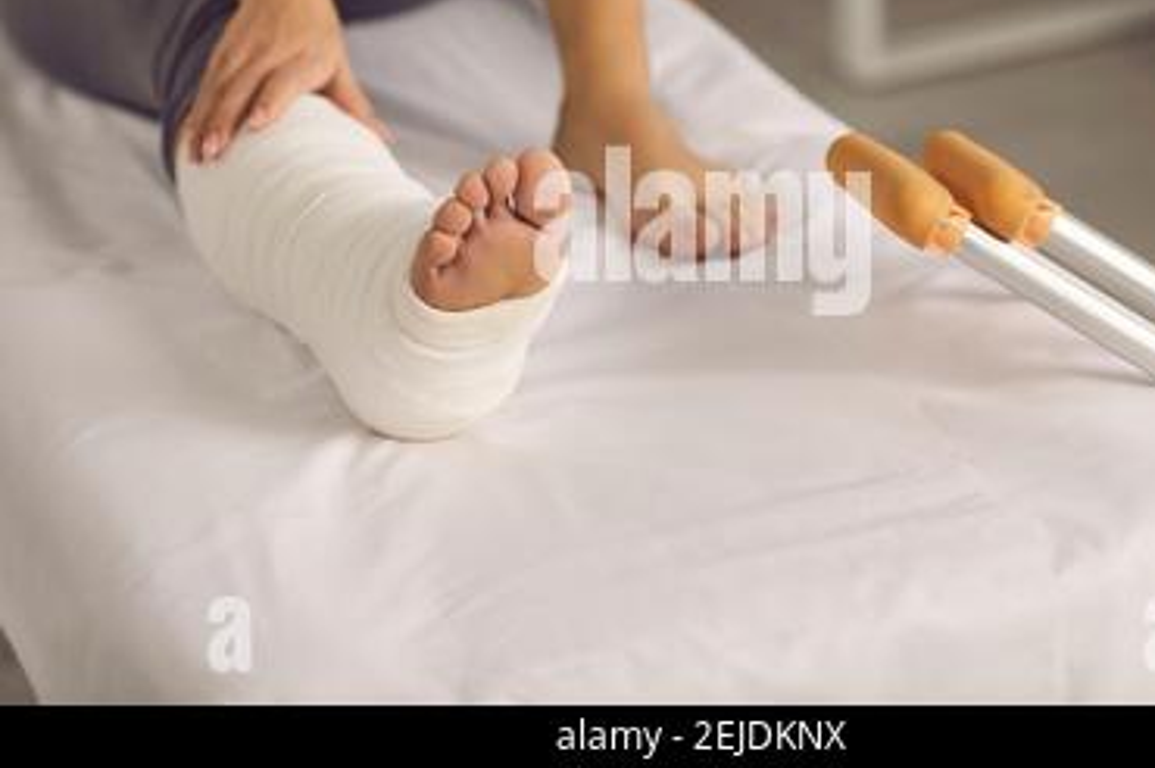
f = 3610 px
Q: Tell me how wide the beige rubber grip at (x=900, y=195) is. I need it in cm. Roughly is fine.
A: 4 cm.
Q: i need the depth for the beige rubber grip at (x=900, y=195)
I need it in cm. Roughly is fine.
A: 248 cm.
